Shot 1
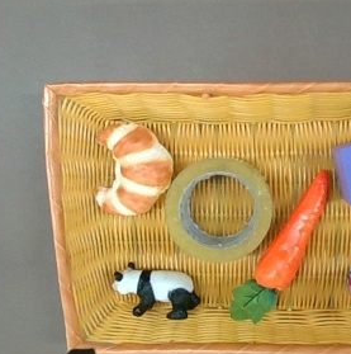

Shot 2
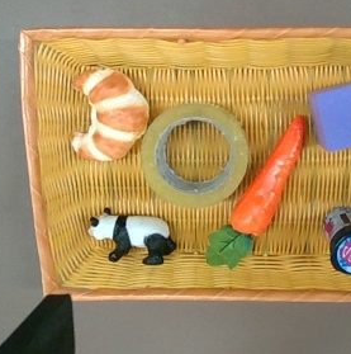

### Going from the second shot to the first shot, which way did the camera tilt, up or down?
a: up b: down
a: up

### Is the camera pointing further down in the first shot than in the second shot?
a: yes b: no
b: no

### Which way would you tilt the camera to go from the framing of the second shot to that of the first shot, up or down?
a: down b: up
b: up

